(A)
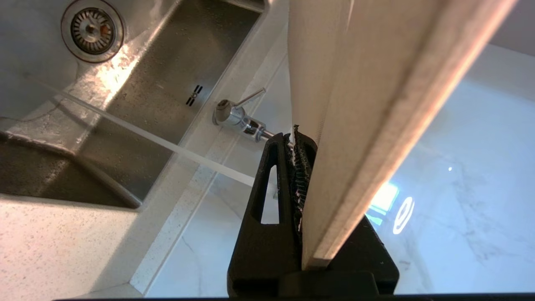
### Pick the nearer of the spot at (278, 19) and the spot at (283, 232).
spot at (283, 232)

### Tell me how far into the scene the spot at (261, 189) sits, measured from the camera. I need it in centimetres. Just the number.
10.0

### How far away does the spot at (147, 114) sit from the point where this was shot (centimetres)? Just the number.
56.6

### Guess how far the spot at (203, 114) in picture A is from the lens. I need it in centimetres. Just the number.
55.8

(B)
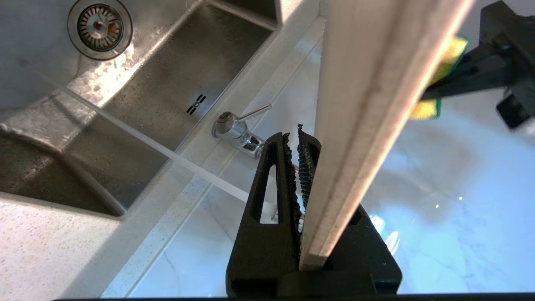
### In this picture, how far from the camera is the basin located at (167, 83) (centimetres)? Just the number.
56.6

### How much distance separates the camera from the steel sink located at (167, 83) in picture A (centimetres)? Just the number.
57.9

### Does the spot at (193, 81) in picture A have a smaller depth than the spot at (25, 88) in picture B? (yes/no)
no

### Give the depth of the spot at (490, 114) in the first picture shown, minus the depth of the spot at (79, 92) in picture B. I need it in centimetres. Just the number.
10.7

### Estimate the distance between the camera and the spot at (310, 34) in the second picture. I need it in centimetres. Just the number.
73.4

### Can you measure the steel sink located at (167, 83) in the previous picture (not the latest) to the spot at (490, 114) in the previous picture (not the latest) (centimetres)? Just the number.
72.5

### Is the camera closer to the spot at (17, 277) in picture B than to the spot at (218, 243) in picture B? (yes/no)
yes

